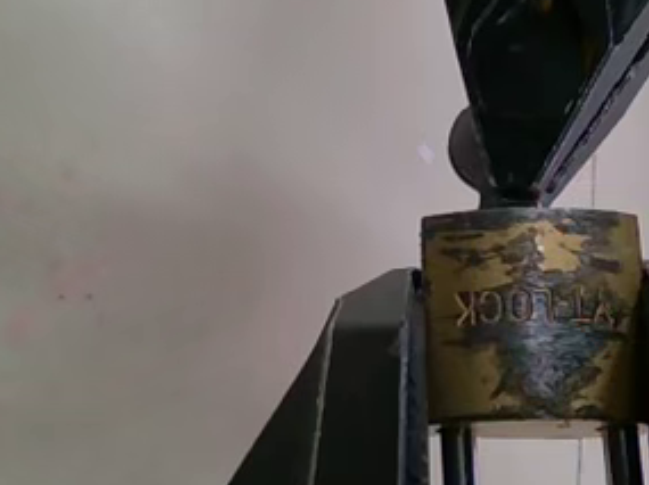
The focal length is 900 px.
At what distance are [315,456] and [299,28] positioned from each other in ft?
0.491

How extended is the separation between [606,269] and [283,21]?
0.127 m

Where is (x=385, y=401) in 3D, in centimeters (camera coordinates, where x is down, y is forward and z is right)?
(1.3, 7.2, 0.5)

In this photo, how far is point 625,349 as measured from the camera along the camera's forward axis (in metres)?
0.088

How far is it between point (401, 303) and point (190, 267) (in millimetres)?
84

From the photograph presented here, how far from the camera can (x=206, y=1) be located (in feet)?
0.598

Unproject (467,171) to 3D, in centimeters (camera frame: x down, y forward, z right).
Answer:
(-0.8, 10.5, 1.7)

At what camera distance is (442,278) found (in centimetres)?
9.3

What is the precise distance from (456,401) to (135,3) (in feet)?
0.360

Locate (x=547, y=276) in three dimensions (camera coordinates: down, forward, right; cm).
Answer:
(0.3, 8.9, 2.2)

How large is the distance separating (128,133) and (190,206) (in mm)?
17

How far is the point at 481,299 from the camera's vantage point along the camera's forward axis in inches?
3.57

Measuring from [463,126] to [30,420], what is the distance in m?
0.080

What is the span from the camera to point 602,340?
8.8cm

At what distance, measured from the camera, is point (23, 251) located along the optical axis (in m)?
0.143

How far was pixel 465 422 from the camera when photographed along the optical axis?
0.090 meters

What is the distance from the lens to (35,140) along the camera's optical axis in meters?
0.148

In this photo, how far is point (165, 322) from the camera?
0.160 meters
